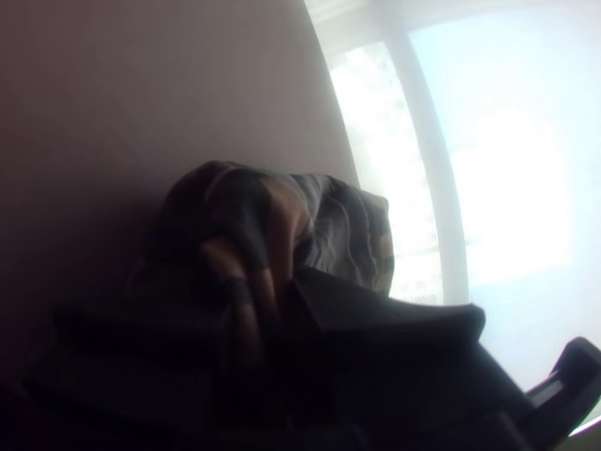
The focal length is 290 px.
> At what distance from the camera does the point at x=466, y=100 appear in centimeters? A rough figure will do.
Approx. 47 cm
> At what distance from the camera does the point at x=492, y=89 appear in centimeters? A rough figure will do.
Approx. 44 cm
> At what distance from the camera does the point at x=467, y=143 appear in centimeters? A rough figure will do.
Approx. 48 cm
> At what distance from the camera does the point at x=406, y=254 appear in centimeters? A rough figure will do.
Approx. 57 cm
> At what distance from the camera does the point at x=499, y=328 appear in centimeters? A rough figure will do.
Approx. 52 cm
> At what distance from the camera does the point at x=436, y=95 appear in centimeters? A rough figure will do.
Approx. 49 cm
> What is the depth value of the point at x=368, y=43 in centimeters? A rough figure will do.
Approx. 51 cm
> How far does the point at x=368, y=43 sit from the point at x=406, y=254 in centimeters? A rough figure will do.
Approx. 45 cm
